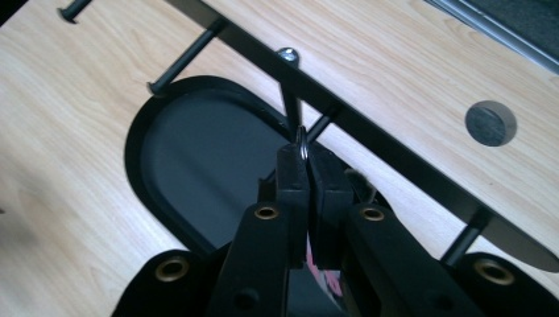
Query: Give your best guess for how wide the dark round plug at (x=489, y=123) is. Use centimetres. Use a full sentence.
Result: A grasp on the dark round plug at (x=489, y=123) requires a jaw opening of about 4.9 centimetres.
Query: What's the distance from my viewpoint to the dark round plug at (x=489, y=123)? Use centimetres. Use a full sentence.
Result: The camera sees the dark round plug at (x=489, y=123) at a depth of 29.3 centimetres.
